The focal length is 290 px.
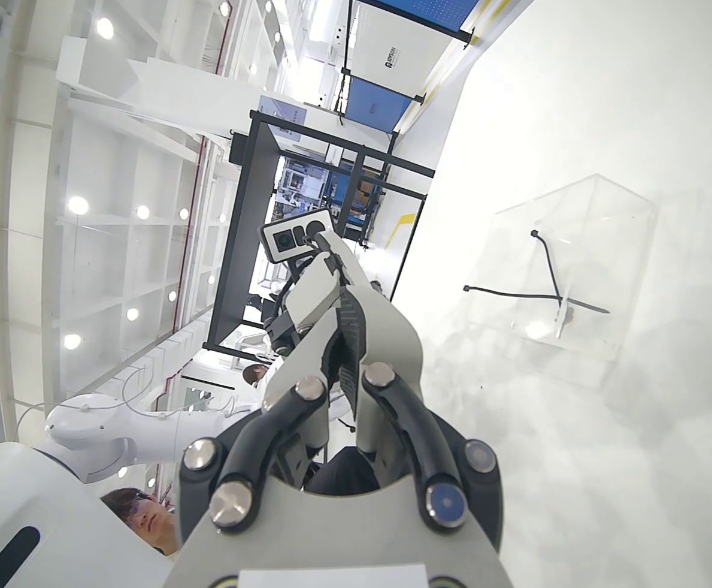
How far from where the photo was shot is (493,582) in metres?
0.051

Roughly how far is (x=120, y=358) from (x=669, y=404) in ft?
13.819

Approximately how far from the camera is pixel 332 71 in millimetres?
4055

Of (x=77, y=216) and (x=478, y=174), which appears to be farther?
(x=77, y=216)

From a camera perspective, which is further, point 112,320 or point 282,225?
point 112,320

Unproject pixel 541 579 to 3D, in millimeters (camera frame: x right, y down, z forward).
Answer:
(109, 169, 165)

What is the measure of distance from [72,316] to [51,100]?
1683 millimetres

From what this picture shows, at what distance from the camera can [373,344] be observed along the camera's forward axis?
93 millimetres

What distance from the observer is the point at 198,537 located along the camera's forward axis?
0.053 m

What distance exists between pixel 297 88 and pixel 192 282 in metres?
3.189

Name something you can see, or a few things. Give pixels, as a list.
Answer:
- clear tray [596, 178]

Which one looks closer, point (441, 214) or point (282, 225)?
point (282, 225)

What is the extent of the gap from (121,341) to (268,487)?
404.8cm

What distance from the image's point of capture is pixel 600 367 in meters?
0.172

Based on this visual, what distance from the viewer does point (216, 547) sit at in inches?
2.06

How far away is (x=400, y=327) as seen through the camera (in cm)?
9.7

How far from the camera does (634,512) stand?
0.132 m

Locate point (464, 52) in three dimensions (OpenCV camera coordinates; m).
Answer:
(0.762, -1.690, 1.956)
